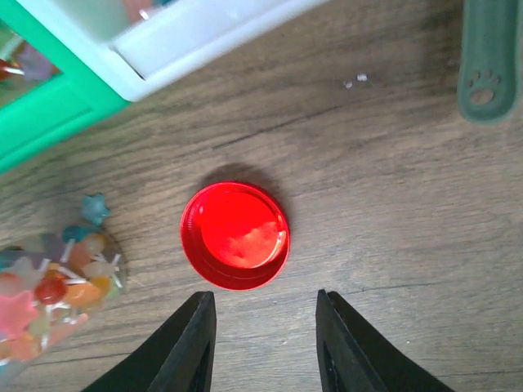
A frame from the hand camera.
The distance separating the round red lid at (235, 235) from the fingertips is 10.1 cm.
